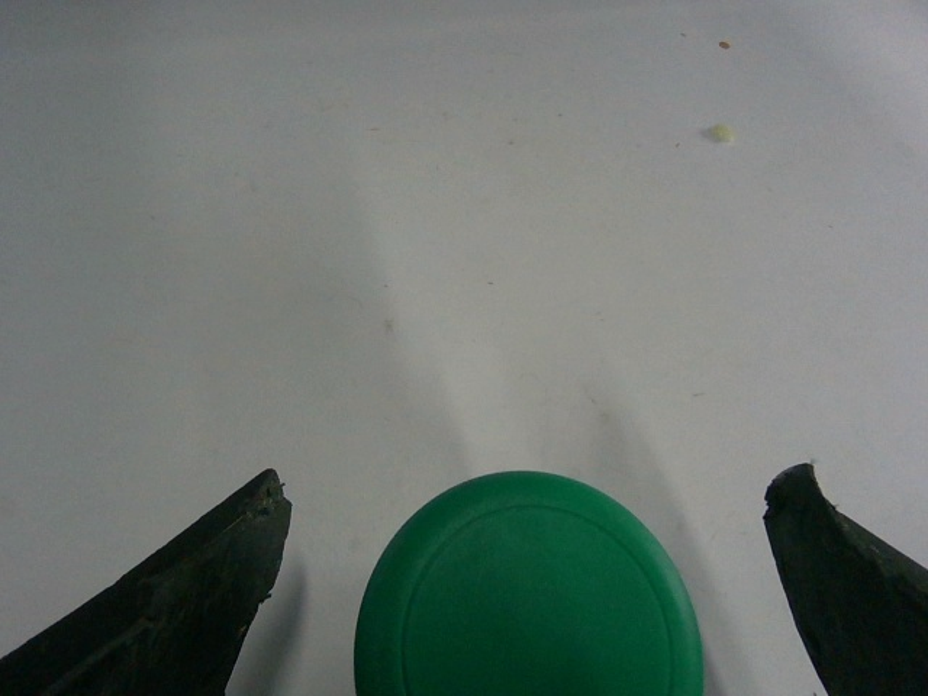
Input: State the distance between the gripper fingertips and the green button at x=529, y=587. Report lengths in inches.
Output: Approximately 1.3 in.
